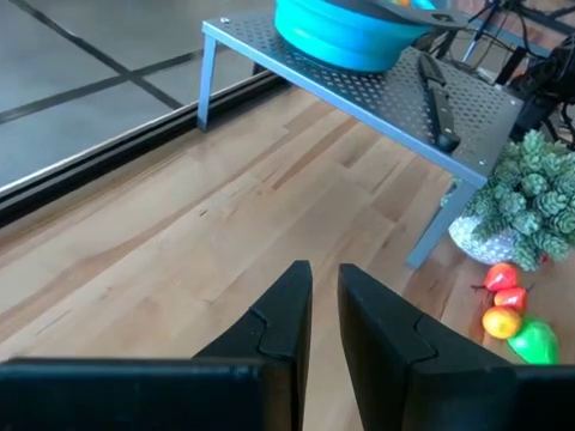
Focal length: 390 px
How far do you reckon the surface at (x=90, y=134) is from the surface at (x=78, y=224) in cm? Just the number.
157.6
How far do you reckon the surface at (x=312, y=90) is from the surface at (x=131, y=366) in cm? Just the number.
36.8
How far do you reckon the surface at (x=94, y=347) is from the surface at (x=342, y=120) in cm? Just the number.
46.1
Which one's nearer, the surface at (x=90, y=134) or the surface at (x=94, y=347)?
surface at (x=94, y=347)
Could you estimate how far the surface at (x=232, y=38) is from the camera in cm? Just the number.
39.9
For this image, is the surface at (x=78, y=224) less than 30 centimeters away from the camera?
No
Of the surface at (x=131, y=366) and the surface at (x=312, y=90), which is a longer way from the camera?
surface at (x=312, y=90)
